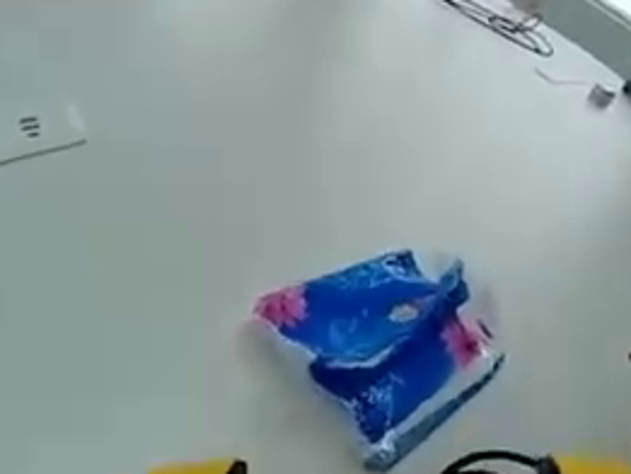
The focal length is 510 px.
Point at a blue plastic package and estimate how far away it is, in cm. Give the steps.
Pixel: (392, 334)
Edges: (343, 269), (451, 415)
Apparent span = sqrt((451 - 343)^2 + (415 - 269)^2) = 182 px
True span ≈ 10.8 cm
Depth = focal length * true span / apparent span = 510 * 10.8 / 182 = 30.3 cm
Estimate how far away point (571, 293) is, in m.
0.427
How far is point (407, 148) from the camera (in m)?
0.497
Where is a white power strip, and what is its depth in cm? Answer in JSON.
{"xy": [1, 134], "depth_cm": 28.4}
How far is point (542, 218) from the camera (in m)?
0.505
